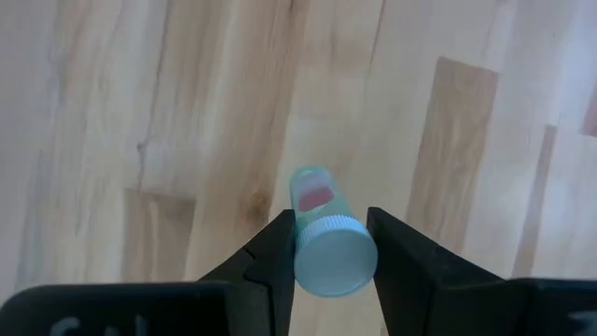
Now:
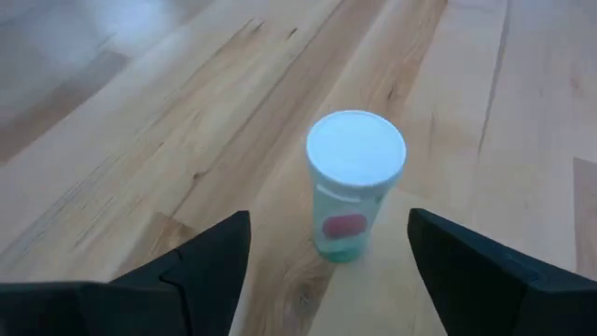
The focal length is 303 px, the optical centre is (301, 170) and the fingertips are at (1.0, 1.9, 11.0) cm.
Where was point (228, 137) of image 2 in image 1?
[148, 98]
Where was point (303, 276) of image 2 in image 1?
[255, 201]
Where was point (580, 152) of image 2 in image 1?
[445, 49]
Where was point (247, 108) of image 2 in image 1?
[152, 55]
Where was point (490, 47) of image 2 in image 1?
out of view
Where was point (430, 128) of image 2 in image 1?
[330, 46]
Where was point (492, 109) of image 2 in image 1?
[385, 10]
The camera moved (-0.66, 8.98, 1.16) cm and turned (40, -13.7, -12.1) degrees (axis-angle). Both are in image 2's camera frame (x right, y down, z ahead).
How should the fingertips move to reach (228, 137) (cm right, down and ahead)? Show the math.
In image 1: (148, 98)
Lens distortion: small
Without the rotation = (148, 98) rotated by (-40, 13.7, 12.1) degrees = (222, 294)
Parallax in y = 294 − 137 = 157 px
Pixels from centre = 294 − 170 = 124 px
Depth = (focal length × move down − pixels from centre × move ahead) ÷ parallax = (303 × 8.98 − 124 × 1.16) ÷ 157 = (2720.94 − 143.84) ÷ 157 = 2577.1 ÷ 157 = 16.4 cm
Right of the camera = (x − centre x) × depth ÷ focal length = (228 − 301) × 16.4 ÷ 303 = -4.0 cm
Down from the camera = (y − centre y) × depth ÷ focal length = (137 − 170) × 16.4 ÷ 303 = -1.8 cm
From the fingertips = (right, down, depth) − fingertips = (-4.0, -1.8, 16.4) − (1.0, 1.9, 11.0) = (-5.0, -3.7, 5.4) cm
Would closing now pinch that exact spot? no
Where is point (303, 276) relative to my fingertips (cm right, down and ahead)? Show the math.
In image 1: (255, 201)
Lens distortion: small
Without the rotation = (255, 201) rotated by (-40, 13.7, 12.1) degrees = (290, 470)
Parallax in y = 470 − 276 = 194 px
Pixels from centre = 470 − 170 = 300 px
Depth = (focal length × move down − pixels from centre × move ahead) ÷ parallax = (303 × 8.98 − 300 × 1.16) ÷ 194 = (2720.94 − 348) ÷ 194 = 2372.94 ÷ 194 = 12.2 cm
Right of the camera = (x − centre x) × depth ÷ focal length = (303 − 301) × 12.2 ÷ 303 = 0.1 cm
Down from the camera = (y − centre y) × depth ÷ focal length = (276 − 170) × 12.2 ÷ 303 = 4.3 cm
From the fingertips = (right, down, depth) − fingertips = (0.1, 4.3, 12.2) − (1.0, 1.9, 11.0) = (-0.9, 2.4, 1.2) cm
Would closing now pinch that exact spot? no
